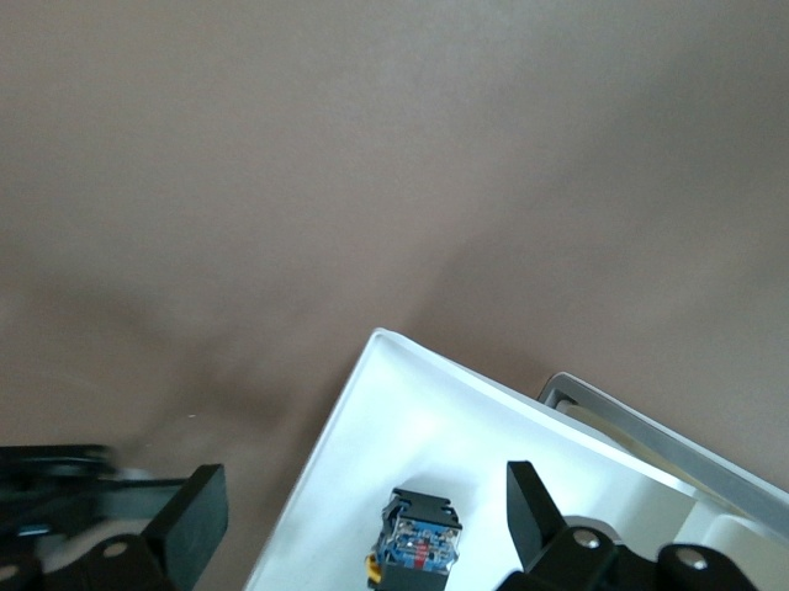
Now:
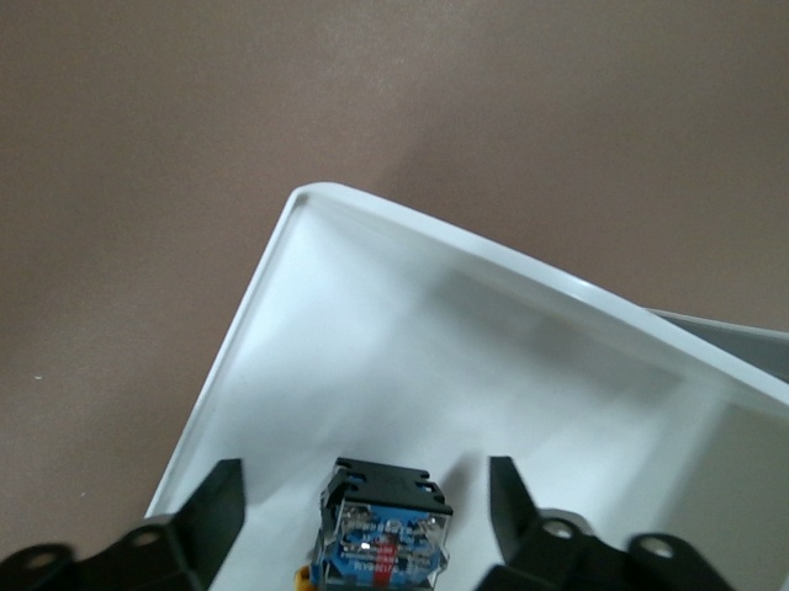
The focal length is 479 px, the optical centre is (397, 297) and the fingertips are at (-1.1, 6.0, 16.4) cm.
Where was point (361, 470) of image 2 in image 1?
[408, 497]
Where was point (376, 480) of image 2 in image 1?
[417, 505]
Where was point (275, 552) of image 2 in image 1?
[354, 543]
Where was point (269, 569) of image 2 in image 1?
[350, 553]
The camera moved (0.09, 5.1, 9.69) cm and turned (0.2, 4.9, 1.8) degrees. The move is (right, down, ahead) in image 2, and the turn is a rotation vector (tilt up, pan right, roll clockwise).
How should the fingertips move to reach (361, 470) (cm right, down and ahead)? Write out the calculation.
In image 1: (408, 497)
Lens distortion: small, but the point shifts too little to triangulate reliably
Depth by eye ≈ 16.1 cm
Right of the camera = (x − centre x) × depth / focal length = (361 − 397) × 16.1 / 479 = -1.2 cm
Down from the camera = (y − centre y) × depth / focal length = (470 − 297) × 16.1 / 479 = 5.8 cm
From the fingertips = (right, down, depth) − fingertips = (-1.2, 5.8, 16.1) − (-1.1, 6.0, 16.4) = (-0.1, -0.2, -0.3) cm
Would the fingertips close on that exact spot? yes
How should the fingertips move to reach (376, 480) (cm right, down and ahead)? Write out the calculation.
In image 1: (417, 505)
Lens distortion: small
With the camera's turn undone = (417, 505) rotated by (-0.2, -4.9, -1.8) degrees = (383, 507)
Shift in y = 507 − 480 = 27 px
Pixels from centre = 507 − 297 = 210 px
Depth = (focal length × move down − pixels from centre × move ahead) / shift = (479 × 5.1 − 210 × 9.69) / 27 = (2442.9 − 2034.9) / 27 = 408 / 27 = 15.1 cm
Right of the camera = (x − centre x) × depth / focal length = (376 − 397) × 15.1 / 479 = -0.7 cm
Down from the camera = (y − centre y) × depth / focal length = (480 − 297) × 15.1 / 479 = 5.8 cm
From the fingertips = (right, down, depth) − fingertips = (-0.7, 5.8, 15.1) − (-1.1, 6.0, 16.4) = (0.4, -0.2, -1.3) cm
Would the fingertips close on that exact spot? yes
